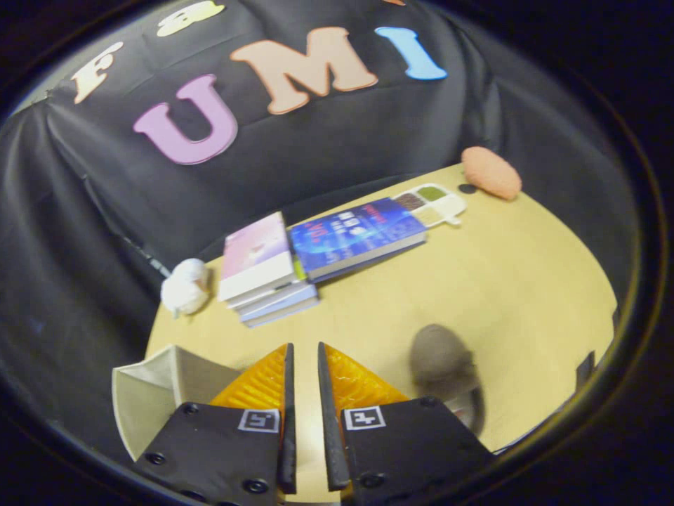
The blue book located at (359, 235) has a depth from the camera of 46.1 cm.
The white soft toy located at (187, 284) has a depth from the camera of 47.7 cm.
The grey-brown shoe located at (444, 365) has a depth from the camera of 23.7 cm.
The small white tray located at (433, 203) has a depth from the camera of 52.9 cm.
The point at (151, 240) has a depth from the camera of 69.7 cm.
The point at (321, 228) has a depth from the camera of 51.0 cm.
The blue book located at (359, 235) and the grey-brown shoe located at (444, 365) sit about 31.4 cm from each other.
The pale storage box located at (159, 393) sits 25.9 cm from the camera.
